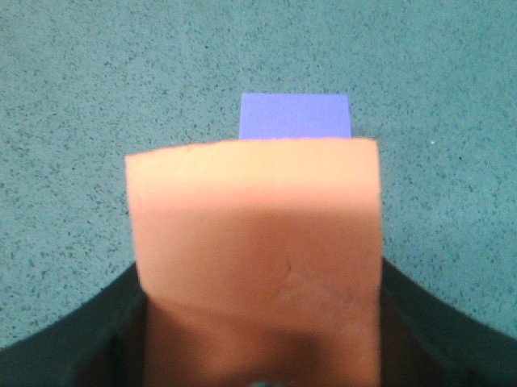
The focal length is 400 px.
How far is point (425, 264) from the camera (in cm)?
23.6
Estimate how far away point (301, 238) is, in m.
0.085
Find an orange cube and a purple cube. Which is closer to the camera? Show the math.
Orange cube: pixel (254, 257), depth ≈ 8.5 cm
Purple cube: pixel (296, 116), depth ≈ 21.9 cm
Comparison: 8.5 < 21.9
Answer: orange cube
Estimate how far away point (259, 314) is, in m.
0.086
